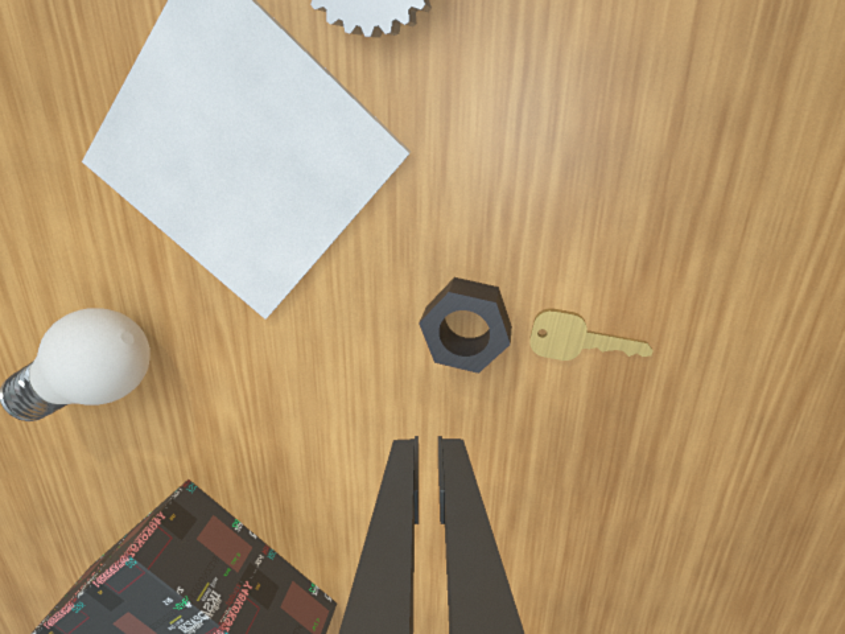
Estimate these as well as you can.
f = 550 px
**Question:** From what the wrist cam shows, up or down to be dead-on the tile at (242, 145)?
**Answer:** up

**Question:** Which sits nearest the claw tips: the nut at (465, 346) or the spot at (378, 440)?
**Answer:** nut at (465, 346)

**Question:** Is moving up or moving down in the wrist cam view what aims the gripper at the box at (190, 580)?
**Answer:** down

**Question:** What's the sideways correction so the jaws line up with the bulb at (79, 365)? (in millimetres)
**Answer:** left: 144

